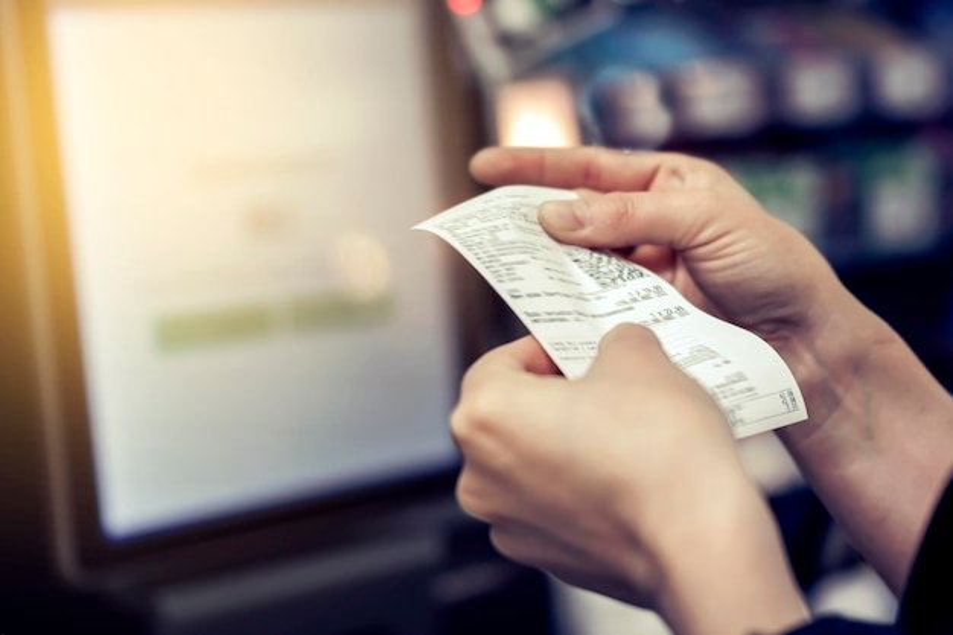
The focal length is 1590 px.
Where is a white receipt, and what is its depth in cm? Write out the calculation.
Position in the image: (609, 302)
Edges: (439, 213), (804, 414)
Size in pixels = √((804 − 439)² + (414 − 213)²) = 417 px
Actual size ≈ 15.5 cm
Distance = focal length × actual size / size in pixels = 1590 × 15.5 / 417 = 59.1 cm
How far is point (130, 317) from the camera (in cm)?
74.4
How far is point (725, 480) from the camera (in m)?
0.513
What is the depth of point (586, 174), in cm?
69.0
